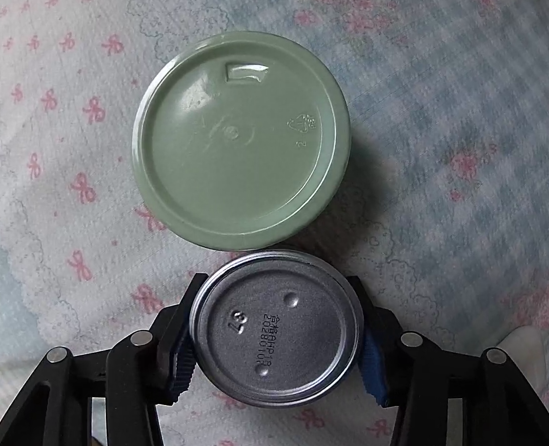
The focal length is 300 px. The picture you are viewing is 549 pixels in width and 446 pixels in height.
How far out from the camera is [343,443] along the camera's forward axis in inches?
4.82

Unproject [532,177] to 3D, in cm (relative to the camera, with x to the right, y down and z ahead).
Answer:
(13.2, -2.1, 11.1)

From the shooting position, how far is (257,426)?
0.407ft

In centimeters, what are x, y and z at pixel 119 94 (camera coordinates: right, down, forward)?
(-7.5, -6.0, 12.1)

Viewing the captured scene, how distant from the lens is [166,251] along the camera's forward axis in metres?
0.123

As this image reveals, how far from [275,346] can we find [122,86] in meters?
0.131

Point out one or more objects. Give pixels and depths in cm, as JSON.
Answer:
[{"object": "white bow-print strip", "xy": [47, 151], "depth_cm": 12.3}, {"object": "green-lidded tub", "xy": [241, 139], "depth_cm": 8.4}, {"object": "small silver-topped can", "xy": [276, 328], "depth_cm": 8.1}]

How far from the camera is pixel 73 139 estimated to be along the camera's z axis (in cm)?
12.2

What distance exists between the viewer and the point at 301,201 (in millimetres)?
83

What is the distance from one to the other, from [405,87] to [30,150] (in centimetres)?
19.7

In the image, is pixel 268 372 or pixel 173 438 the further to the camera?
pixel 173 438

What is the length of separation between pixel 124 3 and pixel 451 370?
0.709 feet

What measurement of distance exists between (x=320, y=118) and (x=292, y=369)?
0.241 ft

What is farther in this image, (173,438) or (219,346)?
(173,438)

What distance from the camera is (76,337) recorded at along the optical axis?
0.125m

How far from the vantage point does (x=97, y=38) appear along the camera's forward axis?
0.121 meters

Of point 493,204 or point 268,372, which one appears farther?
point 493,204

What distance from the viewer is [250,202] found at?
0.278 feet
